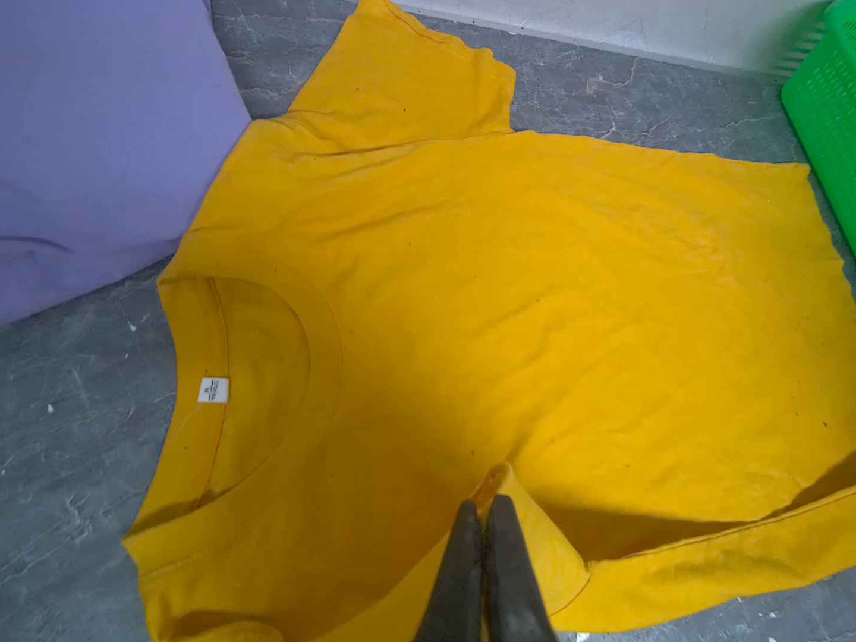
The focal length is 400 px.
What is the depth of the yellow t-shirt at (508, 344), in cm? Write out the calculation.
True span ≈ 46.2 cm
Edge pixels: (454, 38), (558, 628)
Apparent span = √((558 - 454)² + (628 - 38)²) = 599 px
Depth = focal length · true span / apparent span = 400 · 46.2 / 599 = 30.9 cm
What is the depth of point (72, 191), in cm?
22.7
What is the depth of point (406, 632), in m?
0.104
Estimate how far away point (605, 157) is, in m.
0.408
